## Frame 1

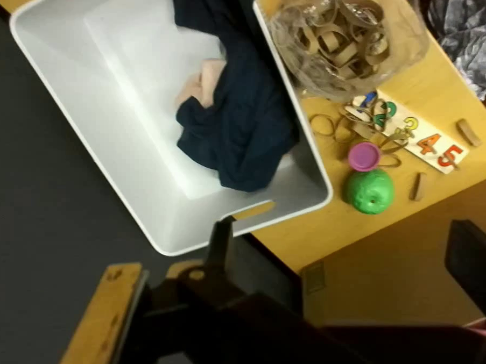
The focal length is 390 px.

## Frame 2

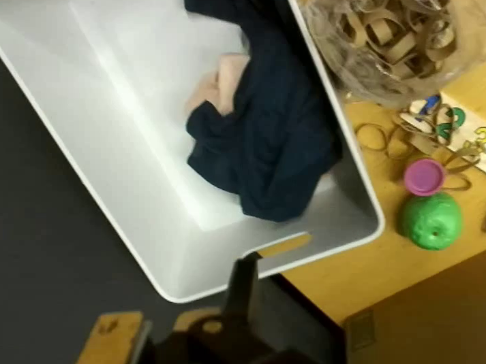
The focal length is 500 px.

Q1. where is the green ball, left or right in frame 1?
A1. right

